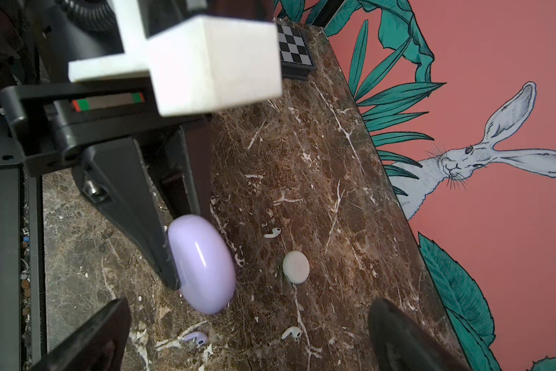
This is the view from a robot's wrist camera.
Work out whether, in its camera frame, the gripper shifts up or down to point straight at the lilac earbud seen at (196,335).
a. down
b. up
a
The lilac earbud seen at (196,335) — how far ahead of the fingertips along the approach axis?
a. 14.1 cm
b. 30.0 cm
a
Is the tool tip left of the lilac earbud seen at (196,335)?
a. Yes
b. No
b
